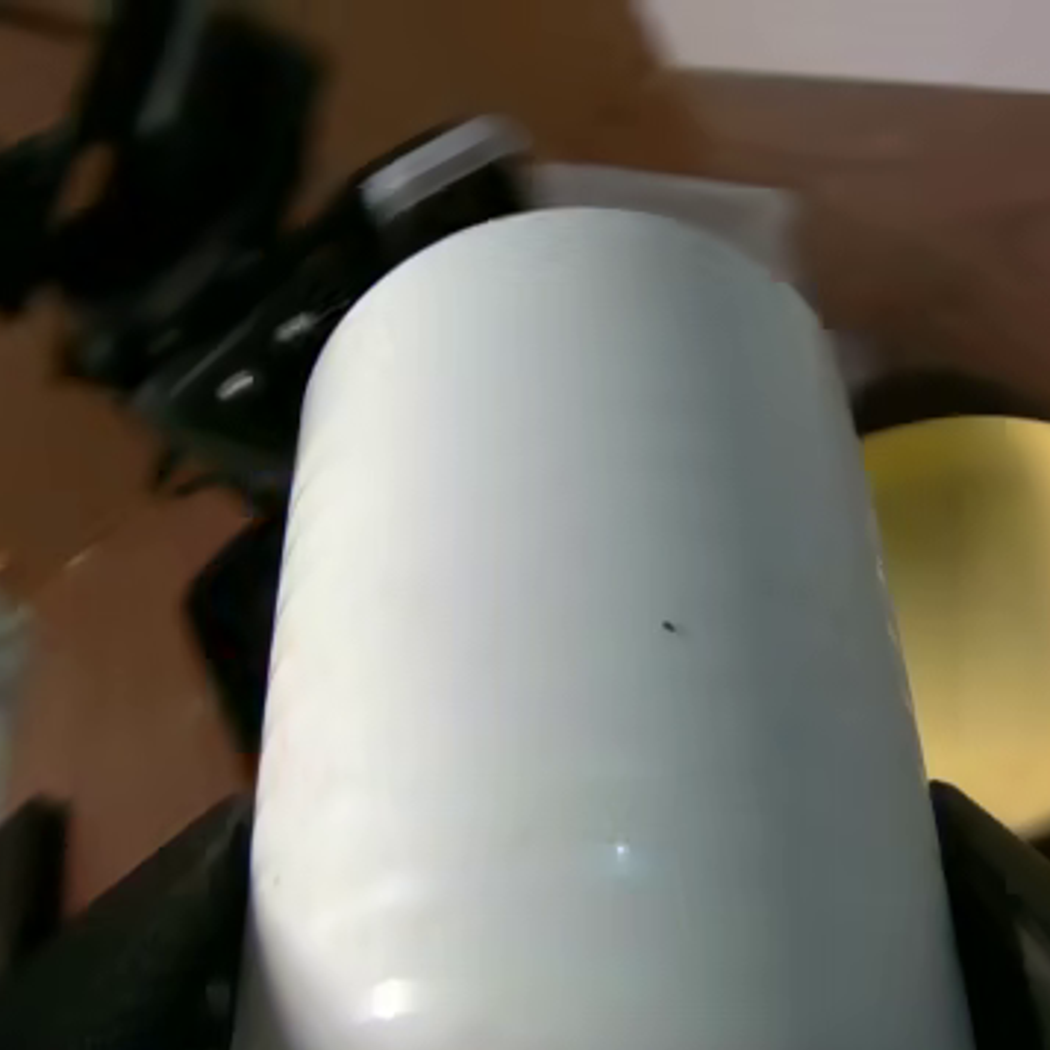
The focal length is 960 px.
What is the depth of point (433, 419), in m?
0.091
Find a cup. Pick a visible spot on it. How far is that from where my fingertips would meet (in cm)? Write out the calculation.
Where the fingertips would meet: at (571, 875), depth: about 9.5 cm
Cup: at (583, 560), depth: about 8.1 cm
Forward = object depth - fingertip depth = 8.1 - 9.5 = -1.4 cm
Right of the fingertips: about 0.1 cm
Down from the fingertips: about -3.2 cm
Total distance = sqrt(forward^2 + right^2 + down^2) = sqrt((-1.4)^2 + 0.1^2 + (-3.2)^2) = 3.5 cm
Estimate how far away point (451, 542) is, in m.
0.083
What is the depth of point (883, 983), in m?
0.073
